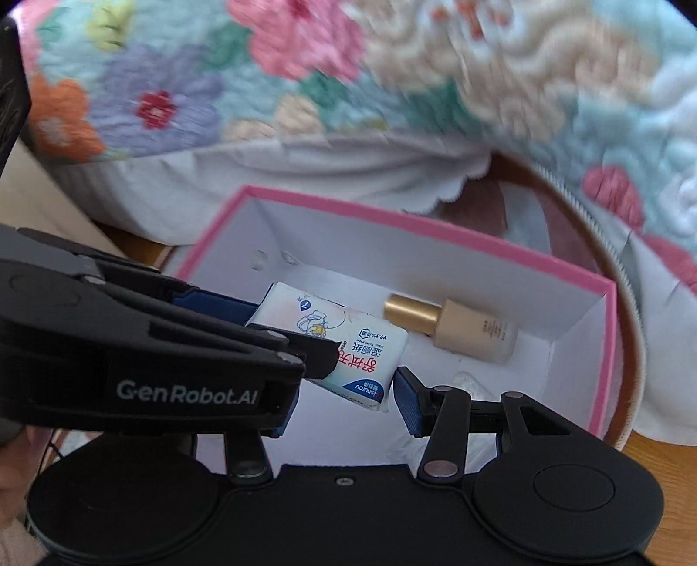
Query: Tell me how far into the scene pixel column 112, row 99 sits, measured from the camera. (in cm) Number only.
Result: 21.5
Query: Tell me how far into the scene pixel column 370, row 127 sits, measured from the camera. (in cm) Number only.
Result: 22.4
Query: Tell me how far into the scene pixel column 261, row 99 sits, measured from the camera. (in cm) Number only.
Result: 23.9
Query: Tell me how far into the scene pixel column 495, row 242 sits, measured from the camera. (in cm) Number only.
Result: 17.0
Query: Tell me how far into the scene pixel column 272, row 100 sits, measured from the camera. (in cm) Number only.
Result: 23.7
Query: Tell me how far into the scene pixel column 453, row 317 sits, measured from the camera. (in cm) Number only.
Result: 23.2
